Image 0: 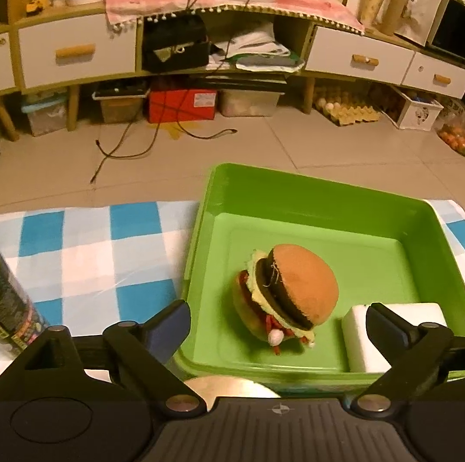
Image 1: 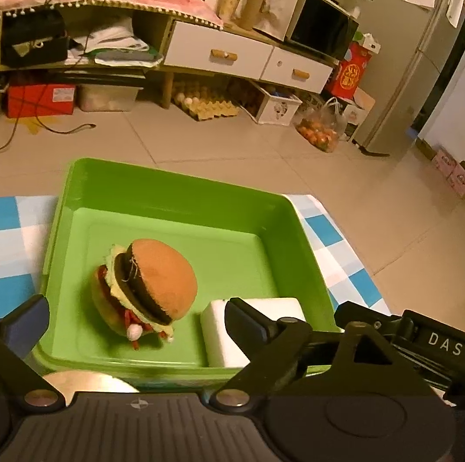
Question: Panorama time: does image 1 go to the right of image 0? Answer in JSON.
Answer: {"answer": "yes"}

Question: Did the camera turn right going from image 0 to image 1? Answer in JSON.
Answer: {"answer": "yes"}

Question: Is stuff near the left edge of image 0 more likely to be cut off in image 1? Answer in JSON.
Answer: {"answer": "yes"}

